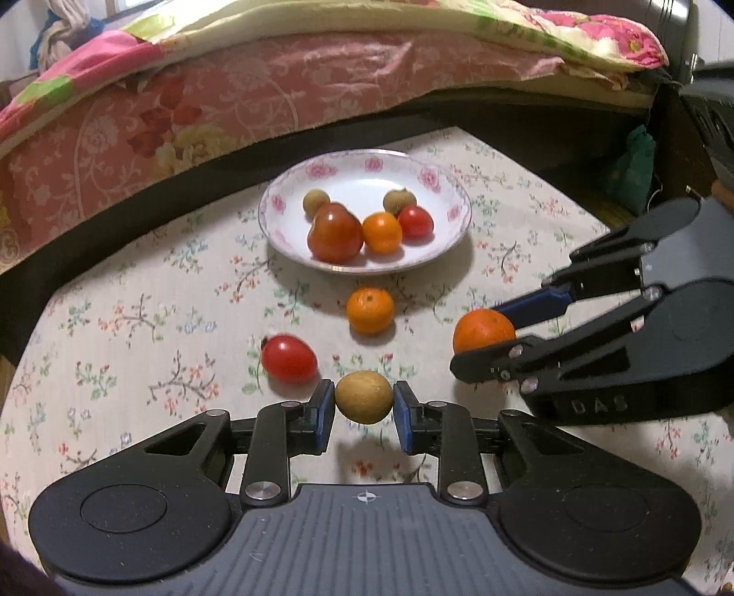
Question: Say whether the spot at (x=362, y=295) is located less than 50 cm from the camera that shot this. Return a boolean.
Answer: true

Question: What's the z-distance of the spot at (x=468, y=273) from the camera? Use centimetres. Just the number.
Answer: 27.3

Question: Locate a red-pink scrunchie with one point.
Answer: not in view

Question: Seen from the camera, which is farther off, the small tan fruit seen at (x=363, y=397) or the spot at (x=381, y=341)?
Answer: spot at (x=381, y=341)

